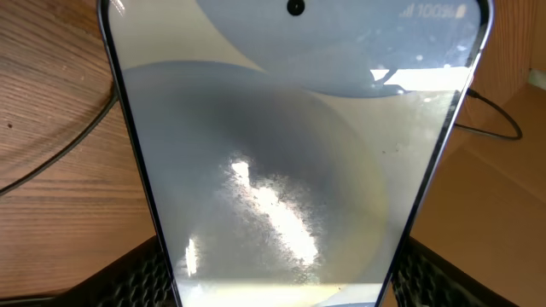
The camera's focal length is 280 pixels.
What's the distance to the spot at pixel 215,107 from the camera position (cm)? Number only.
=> 6.1
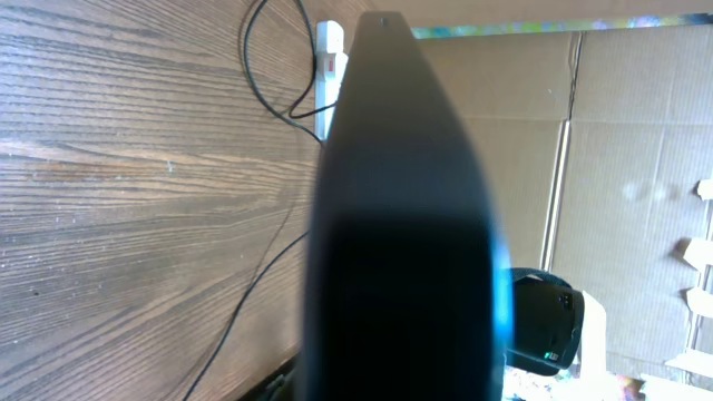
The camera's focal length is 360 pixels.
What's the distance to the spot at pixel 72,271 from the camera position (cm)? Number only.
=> 32.0
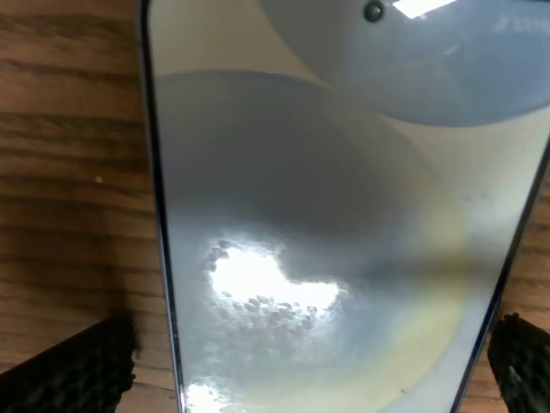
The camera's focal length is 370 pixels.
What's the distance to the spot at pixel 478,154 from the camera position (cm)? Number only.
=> 7.3
